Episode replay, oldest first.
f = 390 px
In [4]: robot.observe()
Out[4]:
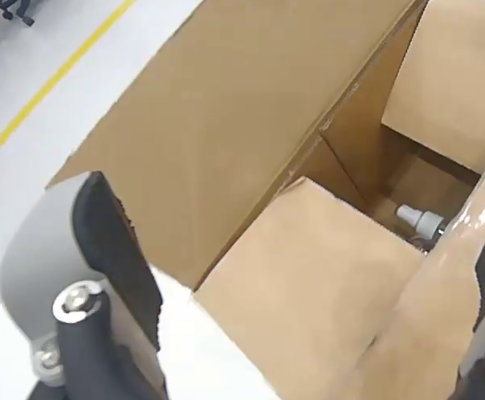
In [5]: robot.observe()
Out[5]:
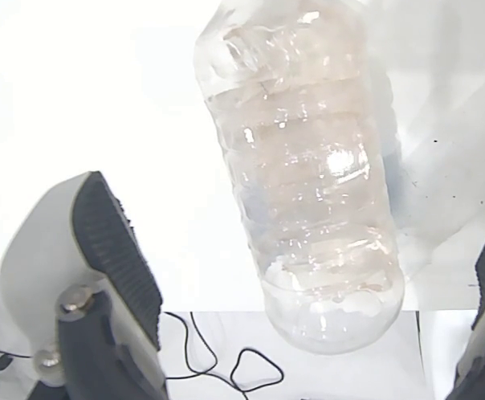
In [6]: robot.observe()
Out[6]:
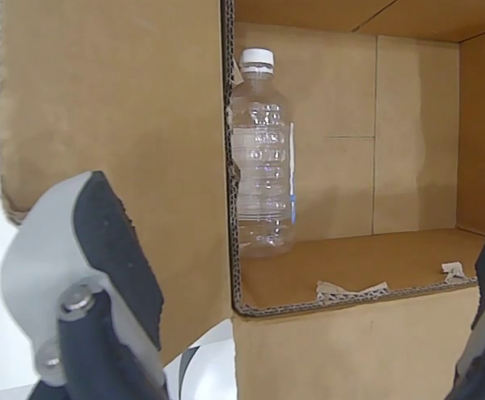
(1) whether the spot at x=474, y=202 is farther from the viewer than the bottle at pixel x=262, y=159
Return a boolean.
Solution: True
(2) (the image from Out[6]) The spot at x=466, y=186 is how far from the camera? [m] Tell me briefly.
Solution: About 0.418 m.
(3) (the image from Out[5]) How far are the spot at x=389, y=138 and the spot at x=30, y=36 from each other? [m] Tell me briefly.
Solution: Close to 0.198 m.
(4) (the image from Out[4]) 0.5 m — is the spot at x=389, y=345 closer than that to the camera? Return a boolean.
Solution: True
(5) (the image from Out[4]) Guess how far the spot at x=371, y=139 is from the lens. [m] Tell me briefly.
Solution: It's roughly 0.339 m from the lens.
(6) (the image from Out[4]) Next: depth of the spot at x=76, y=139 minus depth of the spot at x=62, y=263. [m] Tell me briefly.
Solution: About 1.802 m further away.
